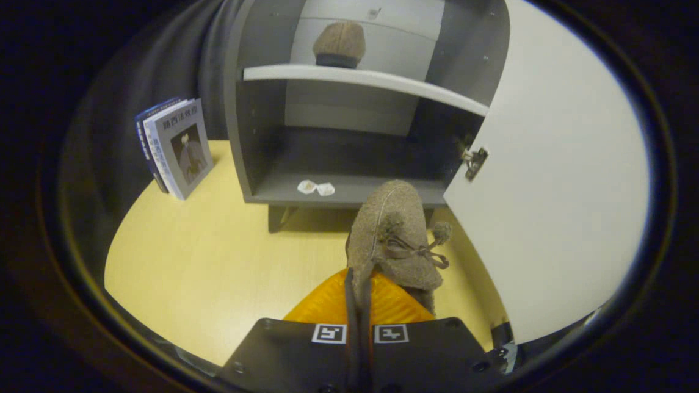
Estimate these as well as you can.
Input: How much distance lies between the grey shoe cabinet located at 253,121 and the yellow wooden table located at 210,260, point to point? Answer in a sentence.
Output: The distance separating the grey shoe cabinet located at 253,121 and the yellow wooden table located at 210,260 is roughly 0.291 m.
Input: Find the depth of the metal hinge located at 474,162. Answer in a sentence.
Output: By my estimate, the metal hinge located at 474,162 is 0.256 m from the camera.
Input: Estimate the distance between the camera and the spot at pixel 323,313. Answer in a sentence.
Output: From the viewpoint of this photo, the spot at pixel 323,313 is 0.087 m away.
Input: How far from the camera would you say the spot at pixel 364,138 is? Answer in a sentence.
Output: From the lens, the spot at pixel 364,138 is about 0.469 m away.
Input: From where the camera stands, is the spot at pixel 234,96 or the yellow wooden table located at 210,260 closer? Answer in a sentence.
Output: In the depth comparison of the spot at pixel 234,96 and the yellow wooden table located at 210,260, the closer one is the spot at pixel 234,96.
